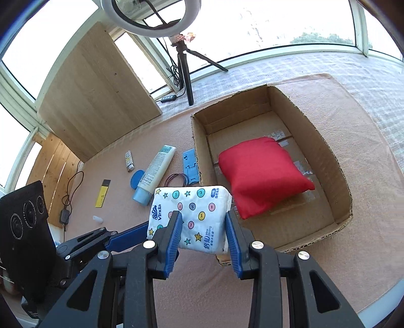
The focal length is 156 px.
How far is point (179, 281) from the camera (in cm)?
21.0
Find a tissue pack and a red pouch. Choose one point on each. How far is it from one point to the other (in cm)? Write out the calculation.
Tissue pack: pixel (192, 218), depth ≈ 12.0 cm
Red pouch: pixel (262, 174), depth ≈ 18.2 cm
Difference in the image plane ≈ 9.0 cm
Depth difference = 18.2 - 12.0 = 6.2 cm
Distance = √(difference in the image plane² + depth difference²) = √(9.0² + 6.2²) = 10.9 cm
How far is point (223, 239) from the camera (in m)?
0.11
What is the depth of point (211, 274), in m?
0.20
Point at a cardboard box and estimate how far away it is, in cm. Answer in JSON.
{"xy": [326, 149], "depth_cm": 15.1}
